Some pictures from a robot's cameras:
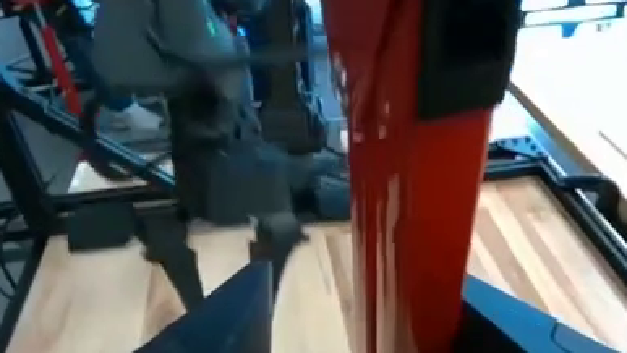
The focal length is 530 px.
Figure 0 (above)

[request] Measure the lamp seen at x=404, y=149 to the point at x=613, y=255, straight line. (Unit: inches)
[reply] approximately 27.6 inches
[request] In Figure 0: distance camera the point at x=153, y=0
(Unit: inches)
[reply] approximately 10.5 inches
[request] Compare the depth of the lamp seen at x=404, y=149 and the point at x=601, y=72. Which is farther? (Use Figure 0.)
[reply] the point at x=601, y=72
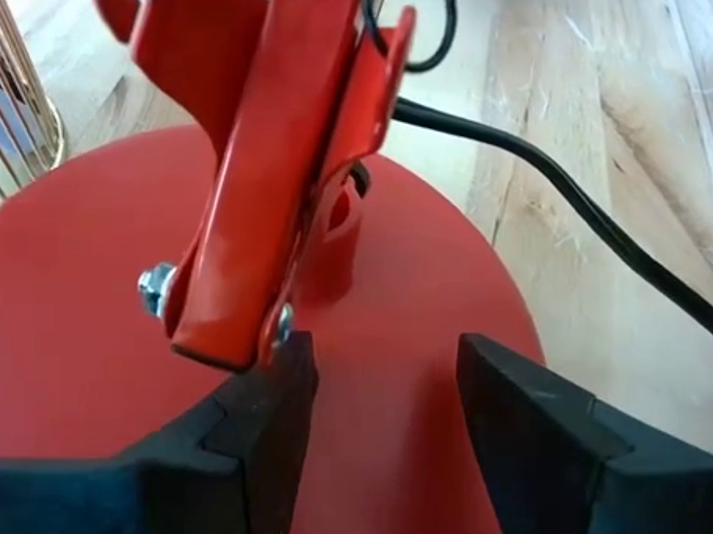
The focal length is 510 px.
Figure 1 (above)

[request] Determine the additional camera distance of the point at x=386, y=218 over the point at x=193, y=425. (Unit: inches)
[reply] approximately 2.7 inches
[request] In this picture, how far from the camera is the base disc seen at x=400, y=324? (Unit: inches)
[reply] approximately 4.8 inches
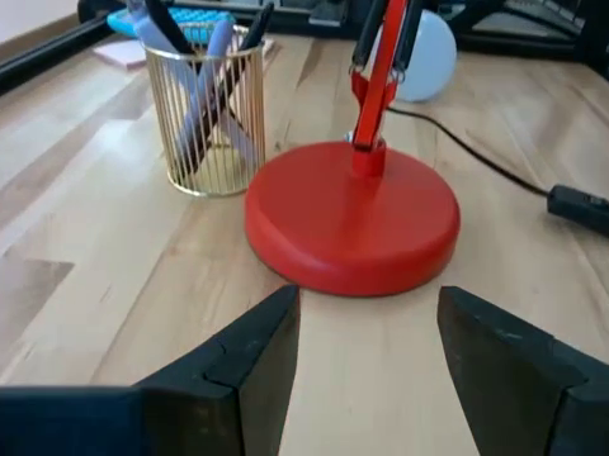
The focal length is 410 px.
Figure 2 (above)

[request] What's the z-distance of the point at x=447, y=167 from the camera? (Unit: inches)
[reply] approximately 14.2 inches
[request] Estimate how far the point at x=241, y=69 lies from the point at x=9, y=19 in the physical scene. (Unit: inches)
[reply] approximately 21.7 inches
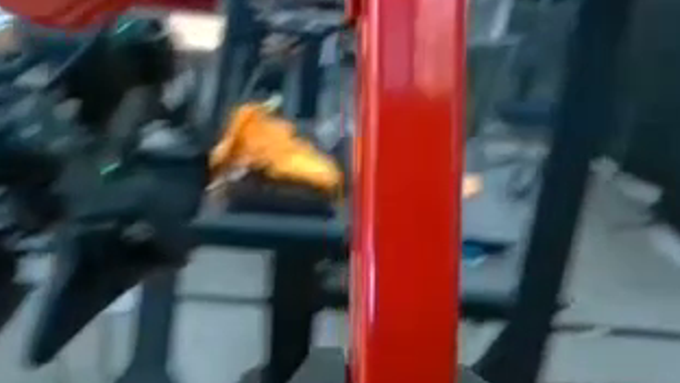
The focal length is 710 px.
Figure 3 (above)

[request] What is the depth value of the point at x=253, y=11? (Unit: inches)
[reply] approximately 38.2 inches
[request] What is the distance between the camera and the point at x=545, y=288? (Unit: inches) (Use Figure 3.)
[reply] approximately 24.2 inches
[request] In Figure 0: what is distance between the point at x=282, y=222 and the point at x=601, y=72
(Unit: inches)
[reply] approximately 39.5 inches
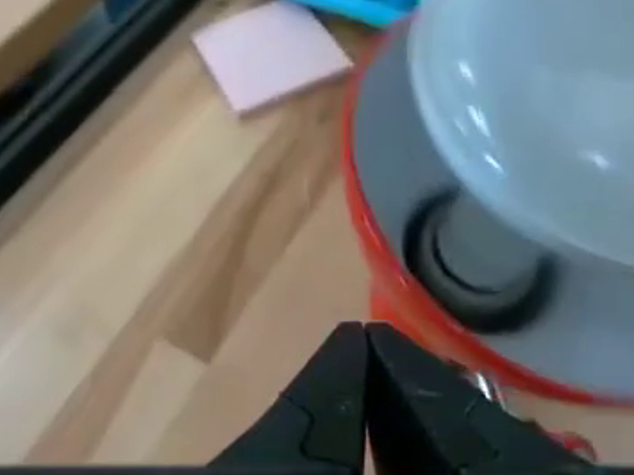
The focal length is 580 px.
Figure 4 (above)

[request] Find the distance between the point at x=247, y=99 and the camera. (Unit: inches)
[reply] approximately 13.2 inches
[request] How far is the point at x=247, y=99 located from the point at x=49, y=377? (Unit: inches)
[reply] approximately 7.2 inches
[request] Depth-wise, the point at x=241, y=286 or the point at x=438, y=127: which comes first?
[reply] the point at x=438, y=127
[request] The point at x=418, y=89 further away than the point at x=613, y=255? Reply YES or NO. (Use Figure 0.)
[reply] NO
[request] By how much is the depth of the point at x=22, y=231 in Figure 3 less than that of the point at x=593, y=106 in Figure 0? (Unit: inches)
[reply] 21.6 inches
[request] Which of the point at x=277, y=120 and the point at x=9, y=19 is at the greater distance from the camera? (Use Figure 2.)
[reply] the point at x=9, y=19
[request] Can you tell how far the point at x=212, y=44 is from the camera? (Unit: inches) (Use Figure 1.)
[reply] approximately 2.6 inches
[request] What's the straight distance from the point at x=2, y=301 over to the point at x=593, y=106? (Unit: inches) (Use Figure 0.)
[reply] approximately 40.6 inches
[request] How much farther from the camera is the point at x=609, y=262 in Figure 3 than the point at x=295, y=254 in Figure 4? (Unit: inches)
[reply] 145.8 inches
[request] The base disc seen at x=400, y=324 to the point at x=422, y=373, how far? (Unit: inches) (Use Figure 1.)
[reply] approximately 0.5 inches
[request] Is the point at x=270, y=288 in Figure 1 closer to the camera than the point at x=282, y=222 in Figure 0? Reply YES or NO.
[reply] YES
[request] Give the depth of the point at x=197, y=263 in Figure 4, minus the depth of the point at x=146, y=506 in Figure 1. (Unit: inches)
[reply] 10.0 inches
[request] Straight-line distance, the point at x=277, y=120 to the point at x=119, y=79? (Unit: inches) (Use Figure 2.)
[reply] approximately 8.0 inches
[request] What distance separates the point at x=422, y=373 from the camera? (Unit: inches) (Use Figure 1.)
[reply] approximately 4.6 inches
